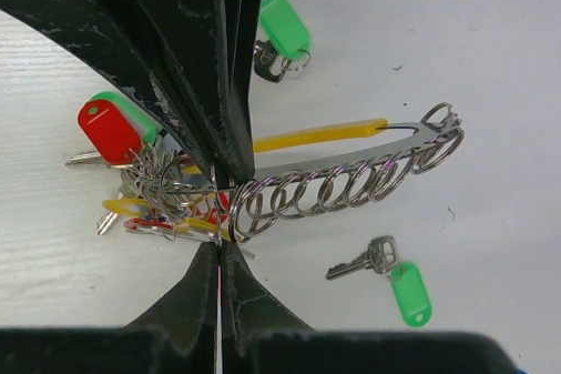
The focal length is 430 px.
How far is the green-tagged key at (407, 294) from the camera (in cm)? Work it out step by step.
True size ≈ 2.1 cm
Opposite edges: (396, 299), (425, 289)
Apparent size = √((425 − 396)² + (299 − 289)²) = 31 px
Depth = focal length × true size / apparent size = 430 × 2.1 / 31 = 29.1 cm
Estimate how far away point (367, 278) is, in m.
0.288
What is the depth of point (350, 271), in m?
0.283
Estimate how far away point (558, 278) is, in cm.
31.5
